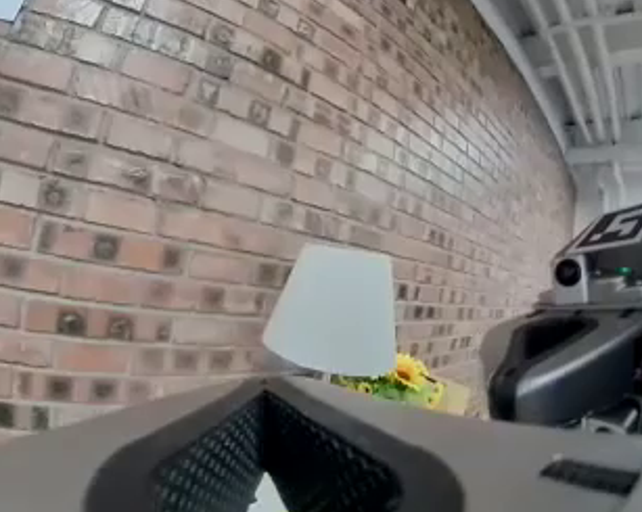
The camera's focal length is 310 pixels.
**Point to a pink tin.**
Not found

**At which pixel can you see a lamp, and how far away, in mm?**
(331, 310), 434 mm

